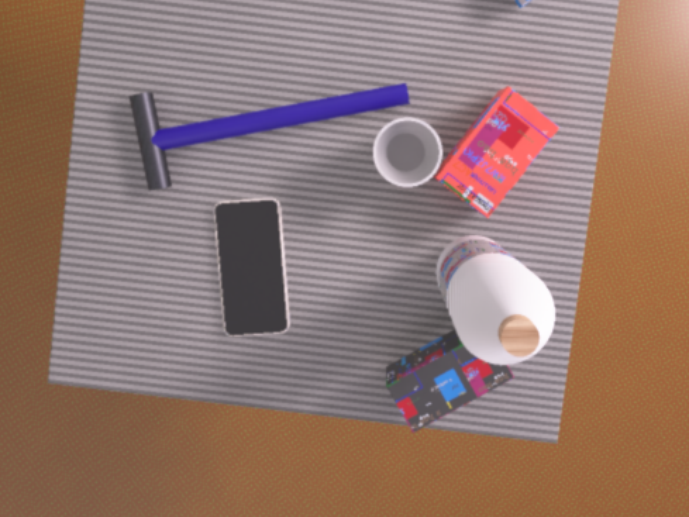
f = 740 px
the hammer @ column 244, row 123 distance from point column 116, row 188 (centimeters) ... 18
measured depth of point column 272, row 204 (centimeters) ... 87
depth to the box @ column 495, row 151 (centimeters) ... 78
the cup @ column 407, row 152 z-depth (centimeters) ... 85
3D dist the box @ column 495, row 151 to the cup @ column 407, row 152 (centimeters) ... 11
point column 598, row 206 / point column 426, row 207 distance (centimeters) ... 72
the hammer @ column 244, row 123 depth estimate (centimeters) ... 84
